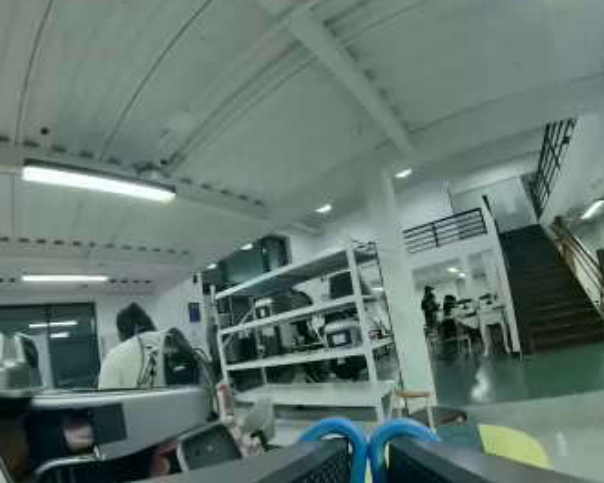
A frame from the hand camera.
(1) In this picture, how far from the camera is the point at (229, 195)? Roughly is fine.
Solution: About 3.1m.
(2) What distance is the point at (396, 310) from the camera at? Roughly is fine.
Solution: Maybe 2.2m.
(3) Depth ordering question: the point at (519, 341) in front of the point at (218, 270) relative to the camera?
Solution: yes
